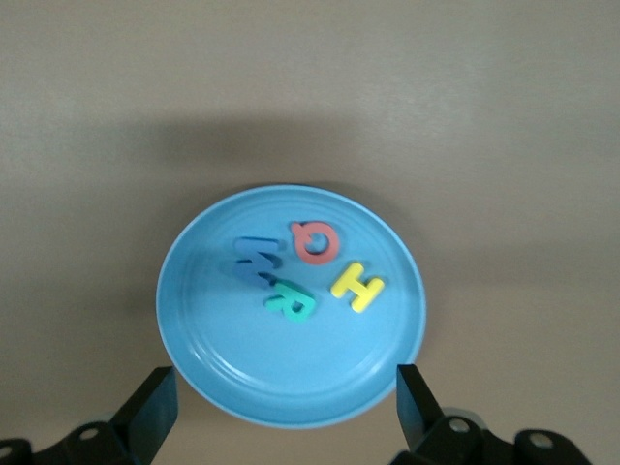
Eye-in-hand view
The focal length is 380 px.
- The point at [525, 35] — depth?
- The distance from the camera to the point at [525, 35] is 9.7 inches.
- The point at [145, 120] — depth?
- The distance from the camera to the point at [145, 120] is 10.5 inches.
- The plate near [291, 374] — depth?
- The distance from the camera to the plate near [291, 374] is 12.0 inches.
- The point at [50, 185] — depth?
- The distance from the camera to the point at [50, 185] is 11.0 inches.
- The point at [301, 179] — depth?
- The distance from the camera to the point at [301, 179] is 10.8 inches.
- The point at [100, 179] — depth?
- The distance from the camera to the point at [100, 179] is 10.9 inches.
